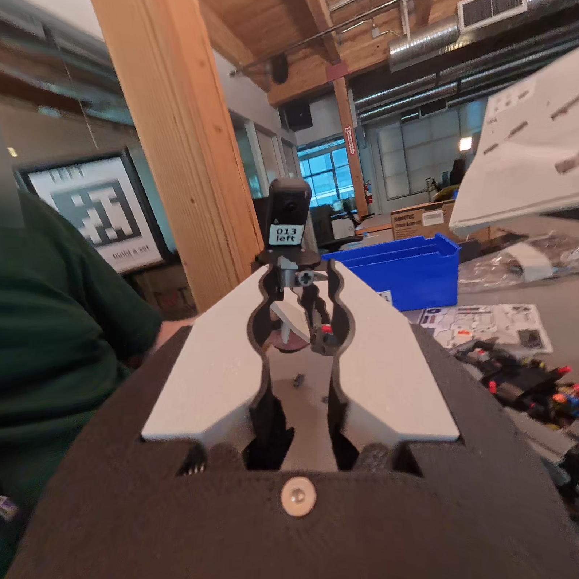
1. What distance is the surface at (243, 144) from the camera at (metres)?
4.484 m, roughly.
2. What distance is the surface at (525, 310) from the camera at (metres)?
0.423 m, roughly.
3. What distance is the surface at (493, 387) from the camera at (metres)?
0.228 m, roughly.
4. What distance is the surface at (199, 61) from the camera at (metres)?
0.701 m, roughly.
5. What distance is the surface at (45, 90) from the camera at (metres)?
2.592 m, roughly.
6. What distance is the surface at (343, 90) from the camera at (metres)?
4.598 m, roughly.
